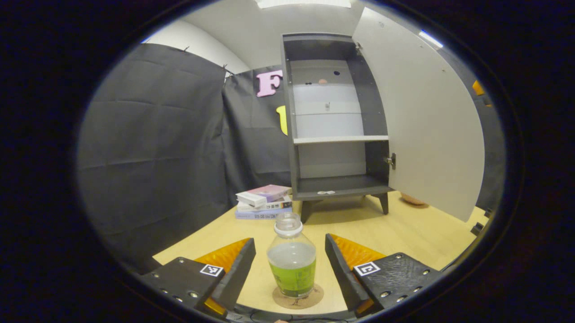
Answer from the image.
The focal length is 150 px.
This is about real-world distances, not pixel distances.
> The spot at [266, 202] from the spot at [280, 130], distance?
70.4 centimeters
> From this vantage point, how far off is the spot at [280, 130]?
112.8 centimeters
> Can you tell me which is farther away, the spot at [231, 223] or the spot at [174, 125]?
The spot at [174, 125]
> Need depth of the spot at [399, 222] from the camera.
37.3 centimeters
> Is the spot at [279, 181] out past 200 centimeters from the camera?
Nope
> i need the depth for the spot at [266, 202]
63.6 centimeters
